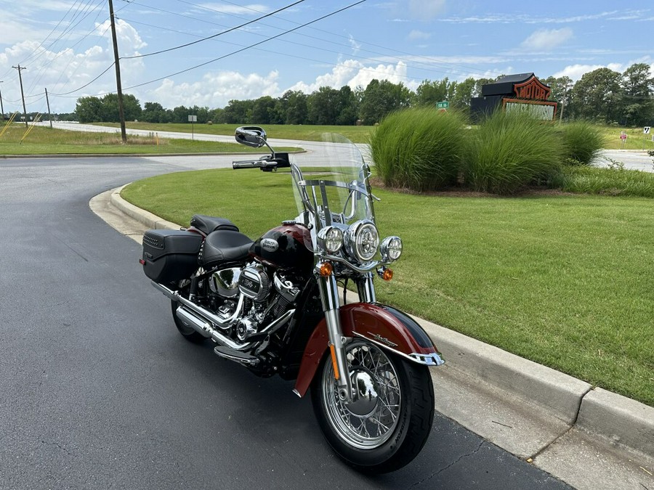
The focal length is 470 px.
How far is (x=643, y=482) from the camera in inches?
93.8

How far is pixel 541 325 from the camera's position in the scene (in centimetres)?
373

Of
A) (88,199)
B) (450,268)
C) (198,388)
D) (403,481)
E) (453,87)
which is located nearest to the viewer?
(403,481)

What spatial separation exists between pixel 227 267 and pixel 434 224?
15.4ft

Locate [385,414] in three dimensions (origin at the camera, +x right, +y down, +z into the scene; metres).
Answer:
(0.32, 0.93, 2.57)

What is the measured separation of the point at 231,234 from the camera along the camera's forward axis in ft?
12.0

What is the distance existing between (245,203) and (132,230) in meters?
2.26

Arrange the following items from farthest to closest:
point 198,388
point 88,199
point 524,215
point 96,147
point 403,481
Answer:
point 96,147
point 88,199
point 524,215
point 198,388
point 403,481

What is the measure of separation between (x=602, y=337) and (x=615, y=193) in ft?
30.0

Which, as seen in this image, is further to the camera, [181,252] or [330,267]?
[181,252]

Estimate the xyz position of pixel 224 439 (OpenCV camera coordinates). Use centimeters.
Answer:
(-60, 114, 274)

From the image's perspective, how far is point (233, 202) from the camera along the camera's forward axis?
31.4 feet

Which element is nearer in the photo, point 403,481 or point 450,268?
point 403,481

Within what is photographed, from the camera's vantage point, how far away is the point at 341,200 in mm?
2777

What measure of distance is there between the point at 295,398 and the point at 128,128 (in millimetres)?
66066

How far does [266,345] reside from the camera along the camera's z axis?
9.65 ft

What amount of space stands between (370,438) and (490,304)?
213cm

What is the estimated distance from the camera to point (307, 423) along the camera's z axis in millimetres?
2916

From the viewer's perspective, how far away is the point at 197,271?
3830 mm

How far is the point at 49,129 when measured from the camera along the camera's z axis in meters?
48.7

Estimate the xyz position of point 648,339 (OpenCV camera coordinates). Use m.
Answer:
(2.37, 0.70, 3.45)

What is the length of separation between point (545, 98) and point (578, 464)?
1710 centimetres

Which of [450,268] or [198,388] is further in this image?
[450,268]
